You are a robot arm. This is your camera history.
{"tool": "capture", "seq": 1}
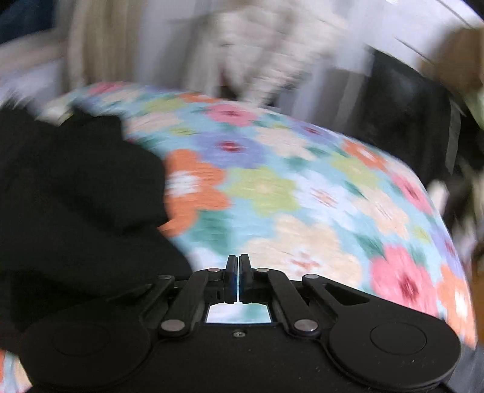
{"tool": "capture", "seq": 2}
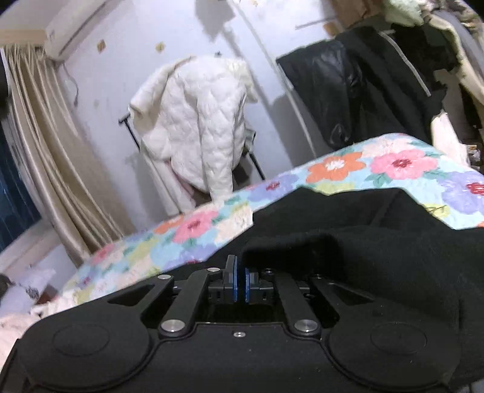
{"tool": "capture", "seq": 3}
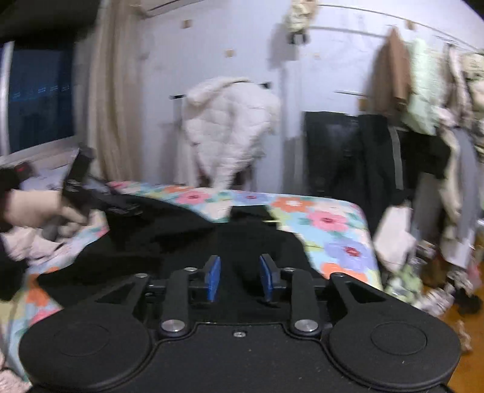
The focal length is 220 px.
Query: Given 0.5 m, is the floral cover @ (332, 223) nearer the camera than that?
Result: No
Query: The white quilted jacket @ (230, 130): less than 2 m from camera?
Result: Yes
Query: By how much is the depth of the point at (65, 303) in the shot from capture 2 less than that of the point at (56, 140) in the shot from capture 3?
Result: 0.623 m
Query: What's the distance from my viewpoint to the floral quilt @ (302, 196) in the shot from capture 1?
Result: 0.369 m
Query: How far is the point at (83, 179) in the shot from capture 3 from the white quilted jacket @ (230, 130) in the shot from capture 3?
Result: 0.948 m
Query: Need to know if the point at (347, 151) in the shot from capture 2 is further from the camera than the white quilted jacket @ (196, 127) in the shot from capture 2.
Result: No
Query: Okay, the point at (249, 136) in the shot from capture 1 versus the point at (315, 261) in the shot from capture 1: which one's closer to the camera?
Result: The point at (315, 261) in the shot from capture 1
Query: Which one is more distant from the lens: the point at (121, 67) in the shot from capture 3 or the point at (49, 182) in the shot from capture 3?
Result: The point at (121, 67) in the shot from capture 3
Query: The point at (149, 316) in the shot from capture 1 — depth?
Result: 0.064 m
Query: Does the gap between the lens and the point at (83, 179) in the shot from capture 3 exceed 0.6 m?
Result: No
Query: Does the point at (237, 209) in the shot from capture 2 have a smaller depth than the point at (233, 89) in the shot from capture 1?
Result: Yes
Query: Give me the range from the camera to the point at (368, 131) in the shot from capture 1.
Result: 0.911 m
